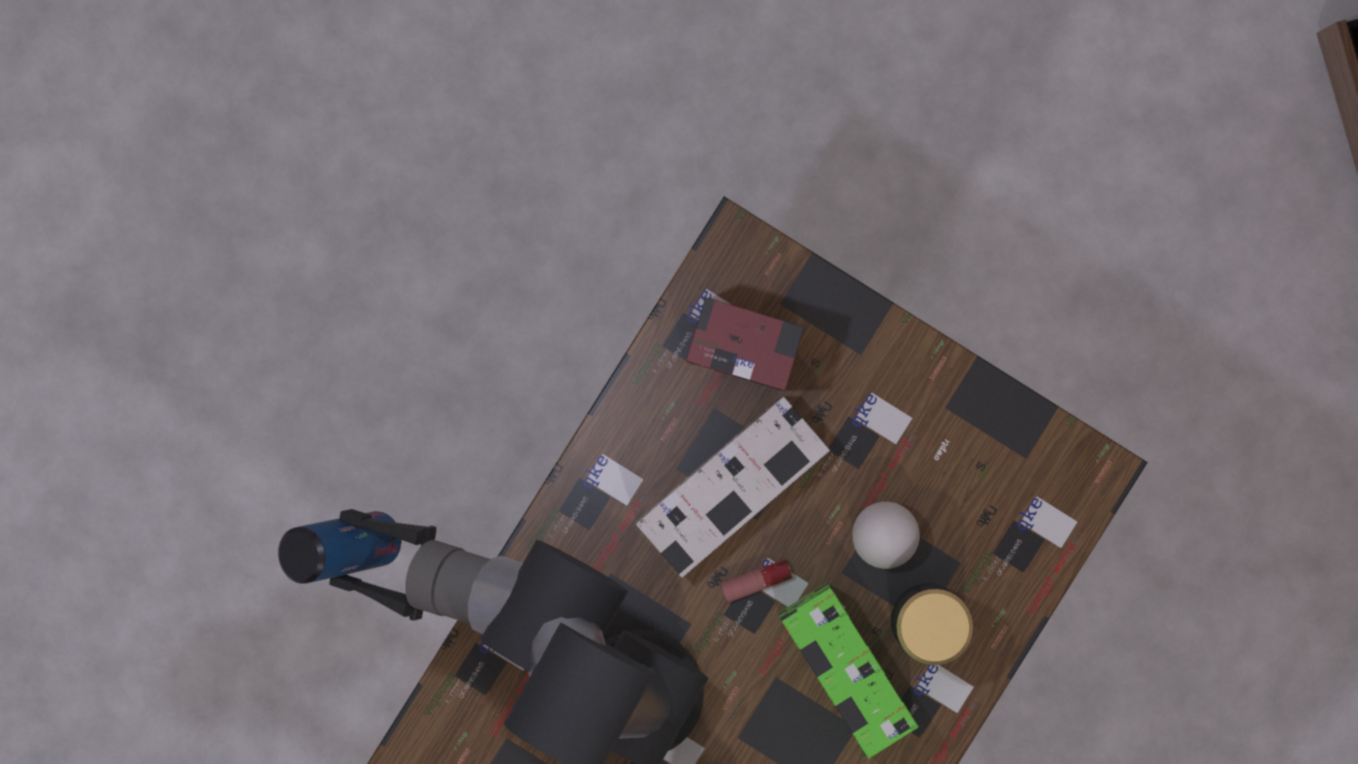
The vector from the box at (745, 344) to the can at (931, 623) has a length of 33 centimetres.
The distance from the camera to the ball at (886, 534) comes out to 353 centimetres.
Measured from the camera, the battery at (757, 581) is 357 centimetres away.
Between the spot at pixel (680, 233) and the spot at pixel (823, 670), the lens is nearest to the spot at pixel (823, 670).
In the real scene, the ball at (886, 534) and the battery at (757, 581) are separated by 14 centimetres, point to point.
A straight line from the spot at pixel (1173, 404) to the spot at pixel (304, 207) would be 110 centimetres long.
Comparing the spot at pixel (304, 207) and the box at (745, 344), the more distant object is the spot at pixel (304, 207).
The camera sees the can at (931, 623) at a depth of 348 centimetres.
